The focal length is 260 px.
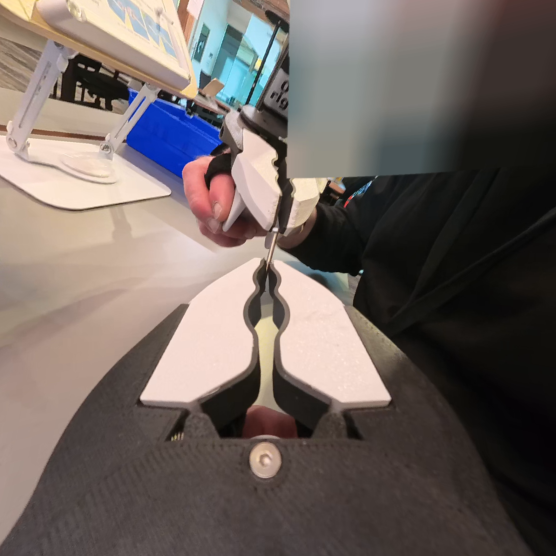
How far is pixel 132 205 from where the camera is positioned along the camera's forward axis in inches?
14.37

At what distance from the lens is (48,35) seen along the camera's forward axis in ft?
0.70

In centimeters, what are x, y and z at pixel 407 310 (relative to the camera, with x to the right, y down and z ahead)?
(12.5, 3.2, 25.4)

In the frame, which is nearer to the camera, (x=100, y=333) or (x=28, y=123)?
(x=100, y=333)

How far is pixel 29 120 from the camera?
280 millimetres

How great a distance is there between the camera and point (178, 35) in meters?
0.41

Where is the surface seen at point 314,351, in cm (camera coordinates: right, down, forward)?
(1.0, 2.2, 7.6)

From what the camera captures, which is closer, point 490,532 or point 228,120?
point 490,532

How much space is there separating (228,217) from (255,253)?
268 mm

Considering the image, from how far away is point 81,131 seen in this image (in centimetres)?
48.4

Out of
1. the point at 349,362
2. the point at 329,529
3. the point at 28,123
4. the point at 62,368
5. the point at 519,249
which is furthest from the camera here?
the point at 28,123

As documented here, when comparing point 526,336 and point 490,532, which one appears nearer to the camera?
point 490,532

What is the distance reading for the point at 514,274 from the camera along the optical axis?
0.629ft

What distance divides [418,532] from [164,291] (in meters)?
0.27

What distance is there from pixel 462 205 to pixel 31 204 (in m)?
0.43

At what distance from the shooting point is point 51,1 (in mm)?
205

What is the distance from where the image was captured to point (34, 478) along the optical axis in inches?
4.69

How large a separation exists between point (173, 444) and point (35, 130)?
564 mm

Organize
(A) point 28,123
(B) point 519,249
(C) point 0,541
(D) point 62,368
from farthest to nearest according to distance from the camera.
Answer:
(A) point 28,123 → (B) point 519,249 → (D) point 62,368 → (C) point 0,541

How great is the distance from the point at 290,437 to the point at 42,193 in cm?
36.2

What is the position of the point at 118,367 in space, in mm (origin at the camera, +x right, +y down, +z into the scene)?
(-44, 25, 68)

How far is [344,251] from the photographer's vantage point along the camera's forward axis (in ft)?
1.34

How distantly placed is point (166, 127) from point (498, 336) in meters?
0.61
